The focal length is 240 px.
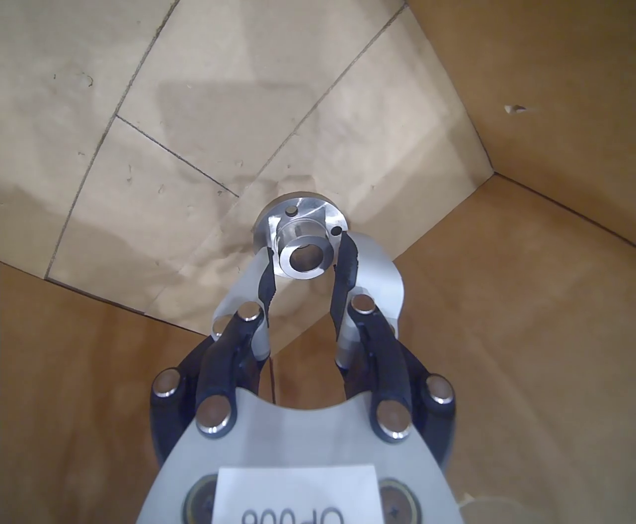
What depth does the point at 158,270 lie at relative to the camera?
142 mm

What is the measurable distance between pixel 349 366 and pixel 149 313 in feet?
0.473

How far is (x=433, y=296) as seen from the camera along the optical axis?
13.3cm

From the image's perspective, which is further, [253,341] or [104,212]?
[104,212]

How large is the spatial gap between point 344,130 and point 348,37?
0.117 ft

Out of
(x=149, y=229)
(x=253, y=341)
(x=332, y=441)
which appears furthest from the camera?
(x=149, y=229)

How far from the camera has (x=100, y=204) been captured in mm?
114

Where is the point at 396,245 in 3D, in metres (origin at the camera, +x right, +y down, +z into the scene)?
(0.060, -0.006, 0.158)

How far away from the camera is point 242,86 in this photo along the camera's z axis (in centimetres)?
9.6

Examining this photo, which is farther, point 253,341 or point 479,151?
point 479,151

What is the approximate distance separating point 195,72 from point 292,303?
5.58 inches

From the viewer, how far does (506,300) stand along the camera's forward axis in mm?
106

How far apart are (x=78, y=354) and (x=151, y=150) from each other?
0.377ft

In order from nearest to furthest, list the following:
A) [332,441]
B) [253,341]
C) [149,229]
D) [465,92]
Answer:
1. [332,441]
2. [253,341]
3. [465,92]
4. [149,229]

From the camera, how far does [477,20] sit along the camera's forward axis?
0.218 feet

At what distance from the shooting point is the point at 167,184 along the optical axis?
0.114m

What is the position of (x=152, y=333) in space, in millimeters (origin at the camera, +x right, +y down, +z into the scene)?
(-103, 53, 157)

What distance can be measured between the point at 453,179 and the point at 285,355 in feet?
0.587

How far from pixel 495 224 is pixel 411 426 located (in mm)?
121

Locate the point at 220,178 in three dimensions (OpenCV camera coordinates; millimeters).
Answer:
(-43, -37, 117)

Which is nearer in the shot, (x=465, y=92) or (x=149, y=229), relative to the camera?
(x=465, y=92)

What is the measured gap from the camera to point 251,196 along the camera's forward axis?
124 mm

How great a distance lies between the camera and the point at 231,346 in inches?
2.94
